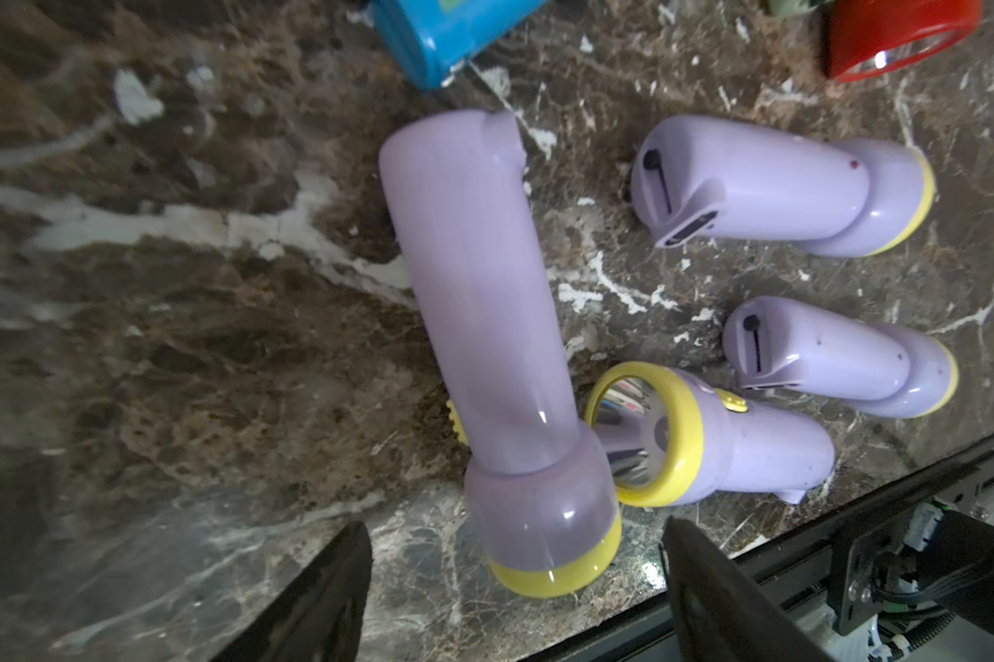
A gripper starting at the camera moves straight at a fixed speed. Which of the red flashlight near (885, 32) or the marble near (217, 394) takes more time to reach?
the red flashlight
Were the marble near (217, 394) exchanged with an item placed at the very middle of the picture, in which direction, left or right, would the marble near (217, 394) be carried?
right
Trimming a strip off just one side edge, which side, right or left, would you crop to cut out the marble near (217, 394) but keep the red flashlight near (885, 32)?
left
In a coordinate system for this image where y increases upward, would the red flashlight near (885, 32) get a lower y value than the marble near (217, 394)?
no
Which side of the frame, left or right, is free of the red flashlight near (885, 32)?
left
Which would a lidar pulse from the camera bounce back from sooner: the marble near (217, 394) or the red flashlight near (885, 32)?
the marble
